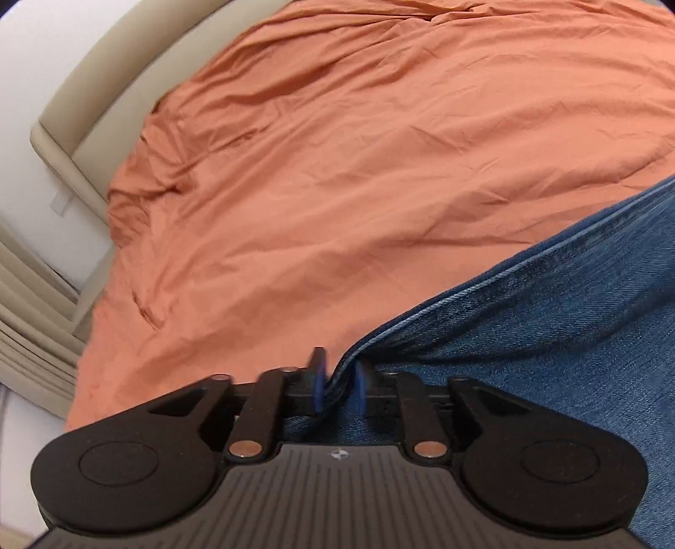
Answer this for the image: the spot at (139,117) closer to the camera than the spot at (277,540)?
Answer: no
Do you have the orange bedsheet in sight?
Answer: yes
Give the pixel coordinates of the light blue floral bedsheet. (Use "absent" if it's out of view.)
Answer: absent
